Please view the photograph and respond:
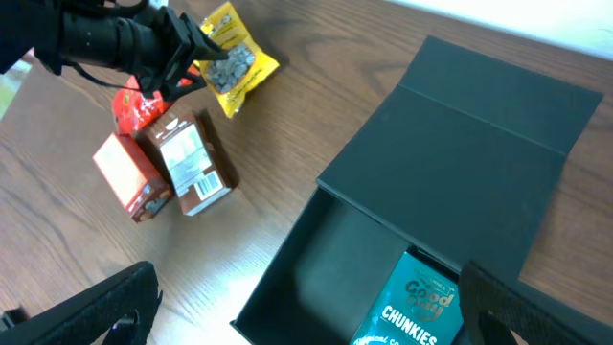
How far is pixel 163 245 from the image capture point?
1.577ft

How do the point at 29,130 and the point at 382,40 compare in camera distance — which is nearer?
the point at 382,40

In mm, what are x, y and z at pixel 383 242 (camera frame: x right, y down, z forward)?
(96, 86, 373)

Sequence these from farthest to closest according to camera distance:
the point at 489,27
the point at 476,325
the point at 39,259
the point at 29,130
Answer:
1. the point at 29,130
2. the point at 39,259
3. the point at 489,27
4. the point at 476,325

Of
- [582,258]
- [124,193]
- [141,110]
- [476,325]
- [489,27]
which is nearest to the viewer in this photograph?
[476,325]

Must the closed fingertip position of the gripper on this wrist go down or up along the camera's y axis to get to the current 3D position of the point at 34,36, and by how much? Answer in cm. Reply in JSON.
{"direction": "up", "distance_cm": 14.8}

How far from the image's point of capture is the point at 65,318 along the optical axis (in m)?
0.064

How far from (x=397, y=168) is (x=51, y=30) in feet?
1.140

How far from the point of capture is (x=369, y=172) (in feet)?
1.091

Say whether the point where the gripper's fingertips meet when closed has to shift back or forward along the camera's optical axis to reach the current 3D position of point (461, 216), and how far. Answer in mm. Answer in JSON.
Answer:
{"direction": "forward", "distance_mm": 204}

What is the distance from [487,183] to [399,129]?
107 mm

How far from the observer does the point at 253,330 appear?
1.130 feet

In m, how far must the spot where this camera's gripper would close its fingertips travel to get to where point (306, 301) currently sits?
0.320

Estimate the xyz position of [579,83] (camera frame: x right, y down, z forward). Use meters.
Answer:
(0.305, -0.096, 0.340)

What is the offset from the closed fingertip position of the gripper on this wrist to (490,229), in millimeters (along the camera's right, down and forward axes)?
(175, 20, 194)

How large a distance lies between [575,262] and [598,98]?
17.7cm

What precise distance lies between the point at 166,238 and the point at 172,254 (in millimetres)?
29

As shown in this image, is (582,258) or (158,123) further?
(158,123)

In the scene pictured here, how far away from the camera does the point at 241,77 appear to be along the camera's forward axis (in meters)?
0.459

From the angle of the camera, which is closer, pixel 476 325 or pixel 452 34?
pixel 476 325

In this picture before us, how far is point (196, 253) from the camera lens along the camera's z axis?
0.458 metres

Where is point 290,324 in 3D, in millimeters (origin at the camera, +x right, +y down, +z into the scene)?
(-16, 192, 386)

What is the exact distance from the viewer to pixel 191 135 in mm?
470

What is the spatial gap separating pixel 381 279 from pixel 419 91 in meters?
0.237

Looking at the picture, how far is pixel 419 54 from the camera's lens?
15.96 inches

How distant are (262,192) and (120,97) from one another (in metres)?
0.333

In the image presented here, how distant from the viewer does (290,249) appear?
35.8 centimetres
